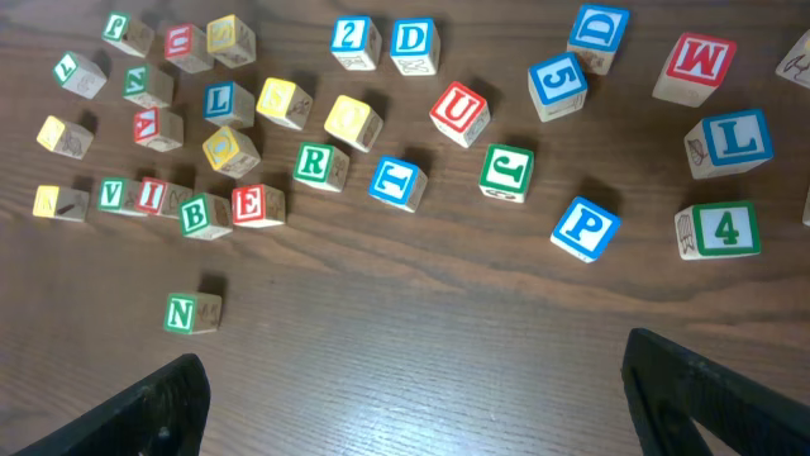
the red-faced cube at (460, 113) lateral side vs the fingertips	Right.
the yellow-faced cube at (352, 126) in-plane fingertip correction	3.8 centimeters to the left, 1.1 centimeters up.
wrist-cam vertical offset from the gripper axis to the red-faced cube at (460, 113)	2.4 centimeters up.
fingers to the yellow-faced cube at (352, 126) forward along the approach axis	24.2 centimeters.
